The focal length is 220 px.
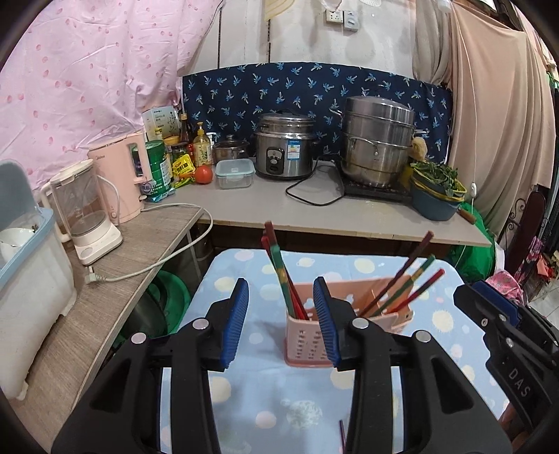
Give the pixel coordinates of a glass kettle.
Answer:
(82,217)

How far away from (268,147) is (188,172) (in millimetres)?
365

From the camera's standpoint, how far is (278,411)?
22.8 centimetres

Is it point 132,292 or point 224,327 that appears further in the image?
point 132,292

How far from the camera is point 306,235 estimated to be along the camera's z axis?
624 millimetres

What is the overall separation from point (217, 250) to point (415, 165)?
0.837 m

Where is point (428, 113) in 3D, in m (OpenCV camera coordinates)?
(0.749, -0.570, 0.777)

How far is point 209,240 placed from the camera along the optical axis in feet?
2.590

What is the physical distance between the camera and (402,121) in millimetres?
583

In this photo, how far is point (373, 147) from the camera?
64.1cm

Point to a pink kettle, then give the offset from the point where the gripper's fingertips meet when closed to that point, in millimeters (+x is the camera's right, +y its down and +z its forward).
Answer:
[121, 182], offset (-453, -161, 349)

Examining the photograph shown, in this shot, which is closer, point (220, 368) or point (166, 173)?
point (220, 368)

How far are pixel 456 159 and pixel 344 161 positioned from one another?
67.0cm

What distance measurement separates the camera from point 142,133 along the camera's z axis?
18.59 inches

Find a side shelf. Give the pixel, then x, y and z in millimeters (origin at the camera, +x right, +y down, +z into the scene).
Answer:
(115,297), at (-315, 136, 305)

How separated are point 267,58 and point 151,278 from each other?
1.141m

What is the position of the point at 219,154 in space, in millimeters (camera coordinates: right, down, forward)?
(-288, -345, 958)

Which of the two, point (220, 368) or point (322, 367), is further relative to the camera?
point (322, 367)

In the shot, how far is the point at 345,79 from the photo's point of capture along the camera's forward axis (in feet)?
2.670

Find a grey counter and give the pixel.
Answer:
(266, 206)

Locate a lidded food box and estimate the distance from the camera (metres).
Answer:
[234,173], 0.752 metres

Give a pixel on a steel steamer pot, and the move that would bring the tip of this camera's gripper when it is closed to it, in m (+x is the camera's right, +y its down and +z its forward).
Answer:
(377, 140), offset (0.330, -0.326, 0.501)

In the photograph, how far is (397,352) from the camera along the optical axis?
0.202 feet
